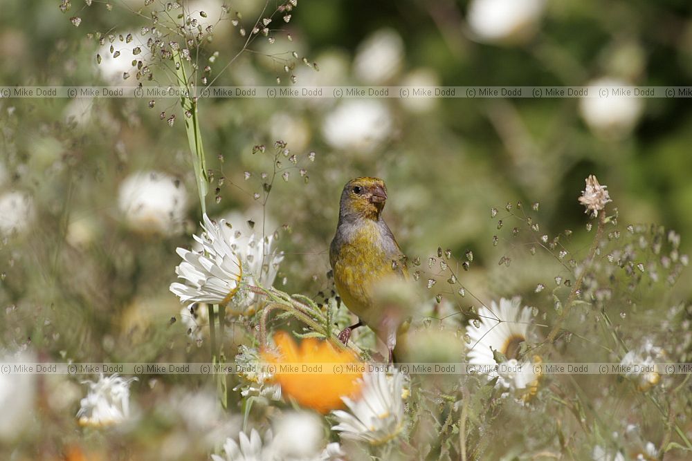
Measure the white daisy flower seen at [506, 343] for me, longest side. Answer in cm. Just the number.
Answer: 5.5
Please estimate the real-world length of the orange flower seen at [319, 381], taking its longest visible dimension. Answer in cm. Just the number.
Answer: 5.2
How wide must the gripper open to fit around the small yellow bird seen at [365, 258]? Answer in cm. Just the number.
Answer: 4.6
